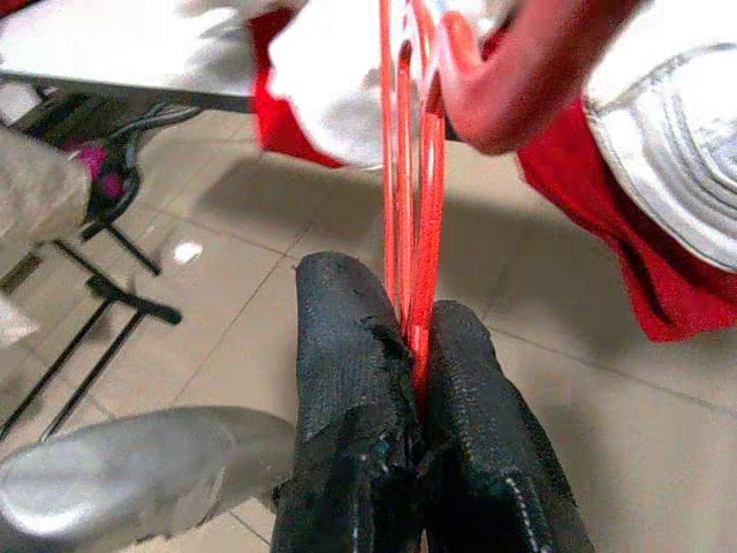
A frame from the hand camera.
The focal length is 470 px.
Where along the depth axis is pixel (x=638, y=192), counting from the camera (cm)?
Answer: Pixel (x=638, y=192) sits about 19 centimeters away.
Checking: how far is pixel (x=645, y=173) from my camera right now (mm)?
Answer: Looks like 189 millimeters.
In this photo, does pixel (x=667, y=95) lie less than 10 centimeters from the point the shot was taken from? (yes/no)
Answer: No
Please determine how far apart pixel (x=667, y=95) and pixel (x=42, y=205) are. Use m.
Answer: About 0.96 meters apart.
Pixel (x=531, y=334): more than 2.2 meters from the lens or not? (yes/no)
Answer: No
